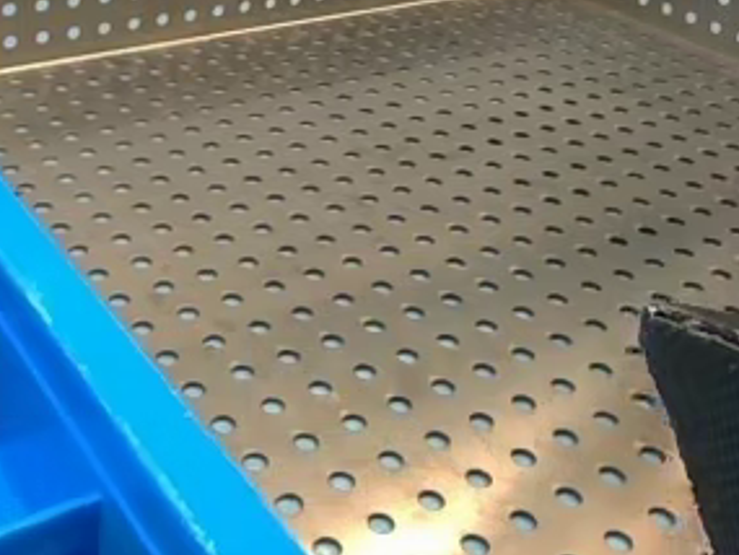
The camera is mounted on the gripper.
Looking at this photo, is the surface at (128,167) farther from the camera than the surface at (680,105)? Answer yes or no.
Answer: No.
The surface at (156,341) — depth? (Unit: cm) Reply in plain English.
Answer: From the viewpoint of this photo, the surface at (156,341) is 29.1 centimetres away.
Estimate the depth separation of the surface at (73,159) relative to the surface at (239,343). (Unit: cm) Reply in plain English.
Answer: From the viewpoint, the surface at (73,159) is farther than the surface at (239,343) by approximately 7.6 centimetres.
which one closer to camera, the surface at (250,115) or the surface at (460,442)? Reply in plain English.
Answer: Between the surface at (460,442) and the surface at (250,115), the nearer to the camera turns out to be the surface at (460,442).
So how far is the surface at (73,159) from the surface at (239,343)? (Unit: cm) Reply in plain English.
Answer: The direct distance between the surface at (73,159) and the surface at (239,343) works out to 12.2 centimetres.
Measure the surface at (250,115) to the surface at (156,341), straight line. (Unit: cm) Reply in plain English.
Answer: A string stretched from the surface at (250,115) to the surface at (156,341) would measure 16.0 centimetres.
